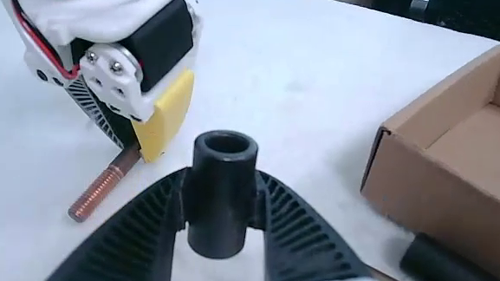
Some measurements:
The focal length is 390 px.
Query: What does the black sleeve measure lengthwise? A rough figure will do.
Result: Roughly 42 mm.
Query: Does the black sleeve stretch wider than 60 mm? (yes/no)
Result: No.
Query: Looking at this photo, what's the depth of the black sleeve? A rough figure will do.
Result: Roughly 117 mm.
